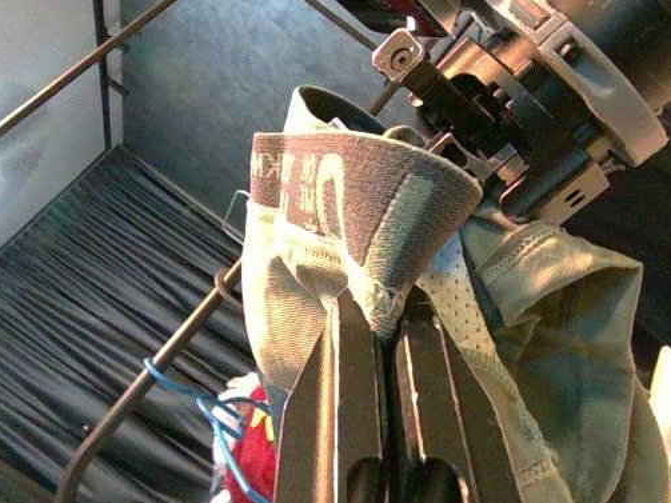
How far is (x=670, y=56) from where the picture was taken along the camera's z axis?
141 mm

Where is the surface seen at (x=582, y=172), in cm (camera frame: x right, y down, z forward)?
(6.9, -2.2, 14.8)

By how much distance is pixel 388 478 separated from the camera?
0.235 feet

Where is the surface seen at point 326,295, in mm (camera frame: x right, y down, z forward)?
(-2, 10, 123)

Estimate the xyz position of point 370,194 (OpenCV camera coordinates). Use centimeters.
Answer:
(0.6, -1.0, 9.1)

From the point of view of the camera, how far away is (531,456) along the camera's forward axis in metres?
0.12

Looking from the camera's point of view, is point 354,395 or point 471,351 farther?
point 471,351

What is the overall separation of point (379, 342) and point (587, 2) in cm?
11.9

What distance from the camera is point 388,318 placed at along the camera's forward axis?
86mm

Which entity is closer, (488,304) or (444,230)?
(444,230)

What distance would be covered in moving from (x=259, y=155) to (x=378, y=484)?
0.10 meters

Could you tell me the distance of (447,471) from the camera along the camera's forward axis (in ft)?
0.22

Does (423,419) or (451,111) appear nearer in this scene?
(423,419)

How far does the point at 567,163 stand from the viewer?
146 mm

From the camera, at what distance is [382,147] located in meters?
0.09

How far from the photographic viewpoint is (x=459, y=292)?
12.7cm

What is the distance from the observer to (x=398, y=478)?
7.1 cm

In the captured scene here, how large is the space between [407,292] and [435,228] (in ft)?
0.04

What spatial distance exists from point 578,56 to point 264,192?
9.0 cm

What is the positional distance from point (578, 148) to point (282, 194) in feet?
0.27
